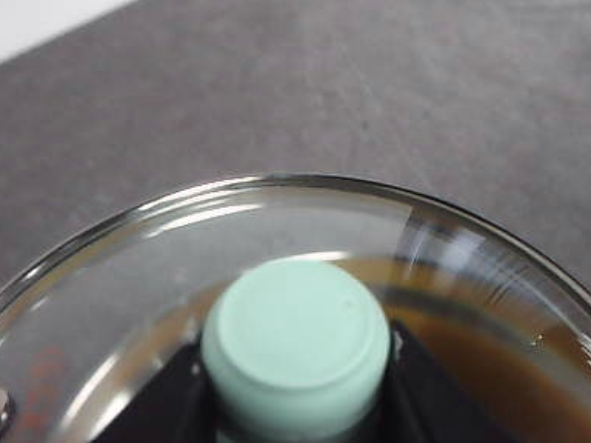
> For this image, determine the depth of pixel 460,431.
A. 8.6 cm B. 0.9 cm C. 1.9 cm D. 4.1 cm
A
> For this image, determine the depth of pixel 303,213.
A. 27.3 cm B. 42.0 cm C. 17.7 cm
C
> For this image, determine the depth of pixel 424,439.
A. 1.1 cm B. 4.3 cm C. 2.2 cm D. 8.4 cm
D
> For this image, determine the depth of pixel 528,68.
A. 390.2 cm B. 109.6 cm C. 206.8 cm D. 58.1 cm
D
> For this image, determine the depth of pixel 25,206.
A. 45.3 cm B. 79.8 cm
A
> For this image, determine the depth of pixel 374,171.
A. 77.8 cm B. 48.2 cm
B
